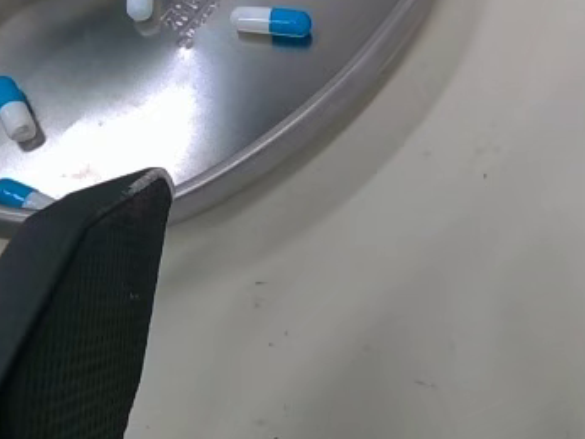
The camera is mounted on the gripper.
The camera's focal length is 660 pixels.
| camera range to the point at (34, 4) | 0.19 m. |
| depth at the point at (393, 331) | 0.15 m. |
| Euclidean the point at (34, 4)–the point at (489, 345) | 0.15 m. |
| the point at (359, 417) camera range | 0.15 m. |
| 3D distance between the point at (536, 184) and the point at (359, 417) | 0.07 m. |
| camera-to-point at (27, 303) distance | 0.07 m. |
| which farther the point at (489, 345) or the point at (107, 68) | The point at (107, 68). |
